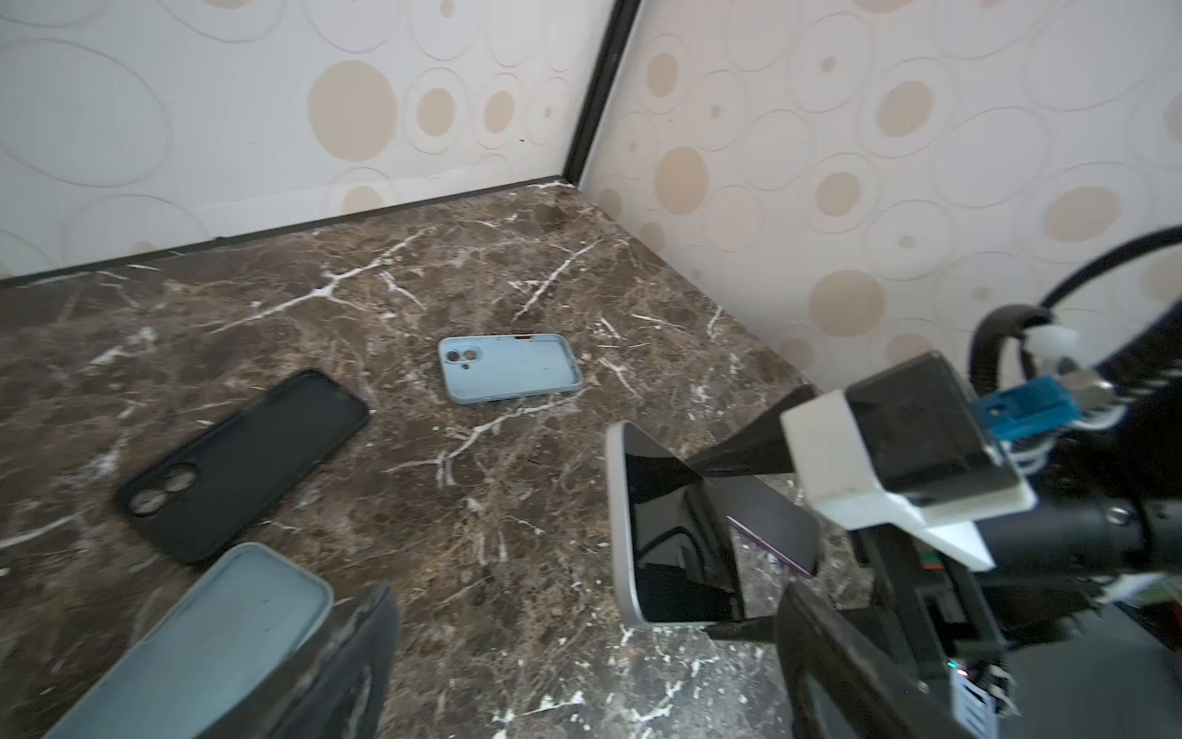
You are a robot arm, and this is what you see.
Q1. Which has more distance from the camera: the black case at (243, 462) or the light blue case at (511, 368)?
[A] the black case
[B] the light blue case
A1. [B] the light blue case

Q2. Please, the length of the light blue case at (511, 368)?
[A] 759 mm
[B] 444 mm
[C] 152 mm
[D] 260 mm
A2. [C] 152 mm

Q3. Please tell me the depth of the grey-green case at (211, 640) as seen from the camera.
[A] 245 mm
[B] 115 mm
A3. [A] 245 mm

